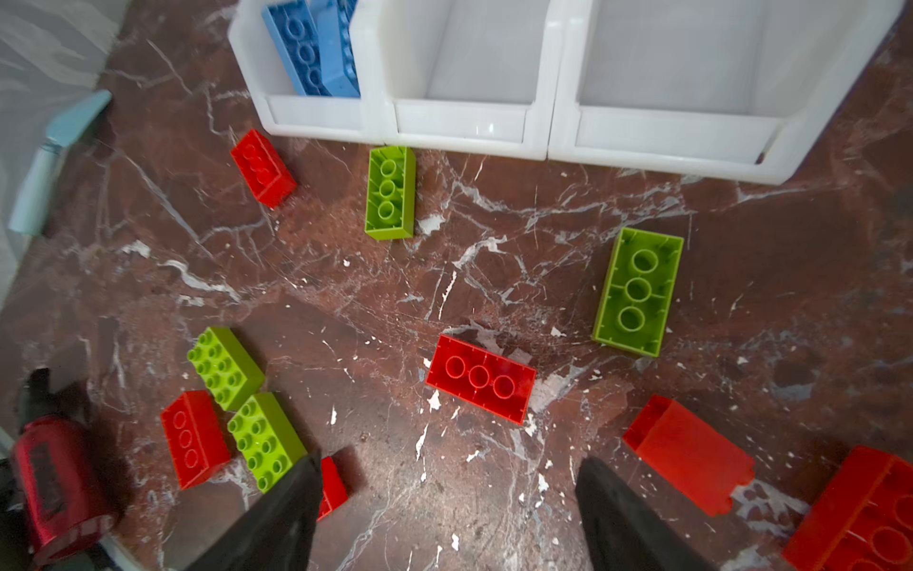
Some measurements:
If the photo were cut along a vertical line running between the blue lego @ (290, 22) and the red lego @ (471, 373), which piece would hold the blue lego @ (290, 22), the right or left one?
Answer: left
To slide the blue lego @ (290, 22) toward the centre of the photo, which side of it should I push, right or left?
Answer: left
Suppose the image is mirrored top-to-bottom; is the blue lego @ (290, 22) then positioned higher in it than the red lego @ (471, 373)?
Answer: no
